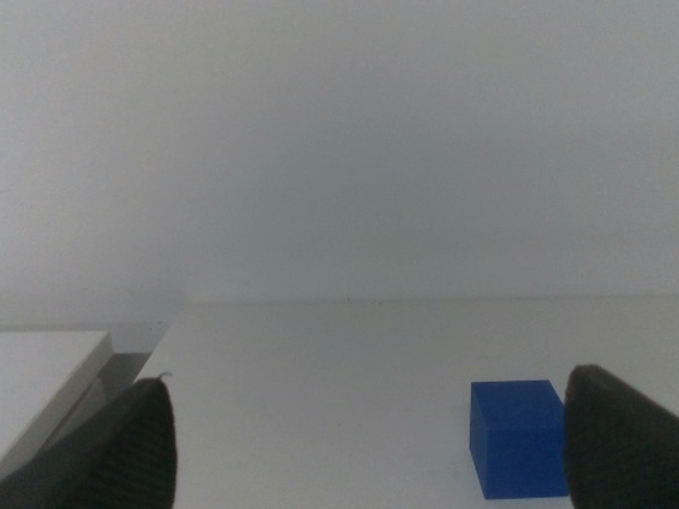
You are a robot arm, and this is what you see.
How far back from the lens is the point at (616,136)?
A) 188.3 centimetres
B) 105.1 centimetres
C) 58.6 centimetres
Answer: C)
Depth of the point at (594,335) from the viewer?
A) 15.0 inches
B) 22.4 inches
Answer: B)
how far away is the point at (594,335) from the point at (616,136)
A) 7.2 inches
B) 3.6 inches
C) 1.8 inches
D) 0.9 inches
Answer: A)
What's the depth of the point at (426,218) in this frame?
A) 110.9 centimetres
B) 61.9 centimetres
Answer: B)
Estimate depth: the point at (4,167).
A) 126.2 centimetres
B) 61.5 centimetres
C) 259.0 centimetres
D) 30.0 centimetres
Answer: B)
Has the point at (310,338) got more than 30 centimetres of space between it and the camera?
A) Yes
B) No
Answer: A)
